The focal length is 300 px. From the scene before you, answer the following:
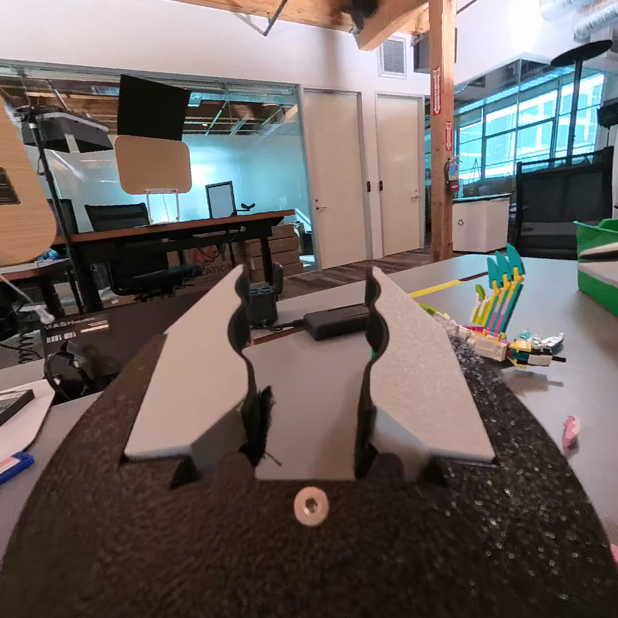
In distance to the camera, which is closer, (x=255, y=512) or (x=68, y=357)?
(x=255, y=512)

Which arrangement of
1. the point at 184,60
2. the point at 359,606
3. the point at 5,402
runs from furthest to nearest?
the point at 184,60
the point at 5,402
the point at 359,606

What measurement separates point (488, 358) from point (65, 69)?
4.160 m

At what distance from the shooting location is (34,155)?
2777 mm

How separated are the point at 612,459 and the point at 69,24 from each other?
14.216 ft

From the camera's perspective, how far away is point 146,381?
7.7cm

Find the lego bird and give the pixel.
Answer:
(500, 331)

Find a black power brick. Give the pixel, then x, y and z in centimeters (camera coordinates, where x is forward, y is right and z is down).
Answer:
(338,320), at (39.8, 3.9, 1.4)

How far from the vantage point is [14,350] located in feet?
5.544

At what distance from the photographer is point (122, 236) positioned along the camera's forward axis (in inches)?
54.76

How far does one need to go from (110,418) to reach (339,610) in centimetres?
5.8

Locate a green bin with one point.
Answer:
(615, 292)

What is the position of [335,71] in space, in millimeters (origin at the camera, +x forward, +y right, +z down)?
(3879, 349, -3169)

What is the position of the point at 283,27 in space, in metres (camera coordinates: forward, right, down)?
(3.459, -0.306, -3.373)

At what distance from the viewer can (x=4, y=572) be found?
4.7 centimetres

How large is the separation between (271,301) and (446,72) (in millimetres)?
3959

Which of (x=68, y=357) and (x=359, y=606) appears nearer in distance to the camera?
(x=359, y=606)

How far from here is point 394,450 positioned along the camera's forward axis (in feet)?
0.230

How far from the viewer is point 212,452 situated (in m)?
0.066

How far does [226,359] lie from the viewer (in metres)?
0.083
